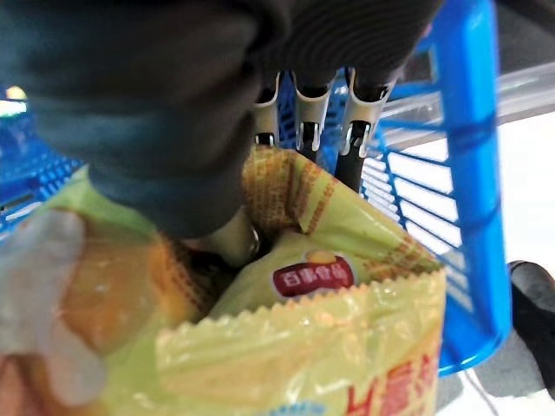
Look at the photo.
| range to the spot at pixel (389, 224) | 3.0 in. |
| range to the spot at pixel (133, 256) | 2.9 in. |
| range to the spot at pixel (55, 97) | 1.9 in. |
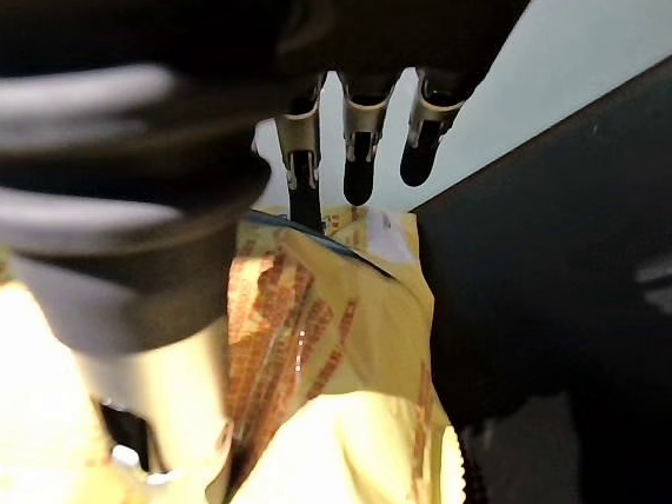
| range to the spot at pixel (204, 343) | 2.9 in. |
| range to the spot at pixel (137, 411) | 3.0 in. |
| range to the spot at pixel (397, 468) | 4.2 in. |
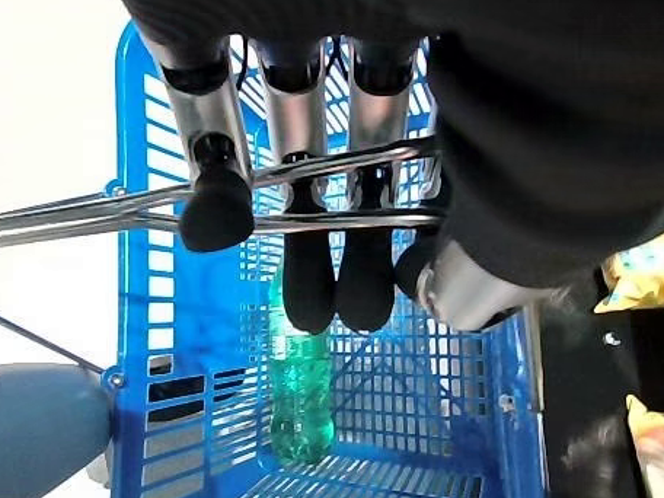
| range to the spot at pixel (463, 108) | 2.5 in. |
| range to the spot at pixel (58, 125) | 21.2 in. |
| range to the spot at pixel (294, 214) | 5.3 in. |
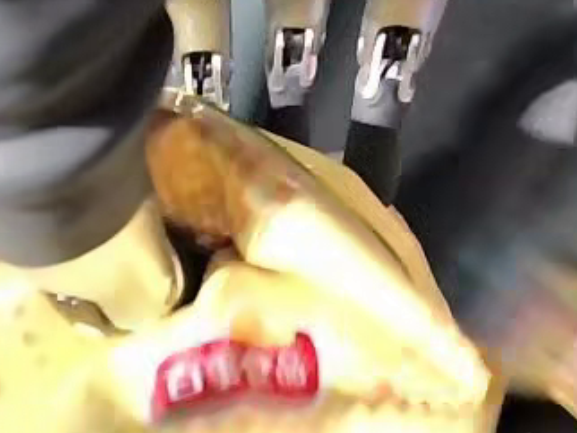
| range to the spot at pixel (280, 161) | 4.2 in. |
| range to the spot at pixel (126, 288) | 3.7 in. |
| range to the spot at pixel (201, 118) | 4.2 in. |
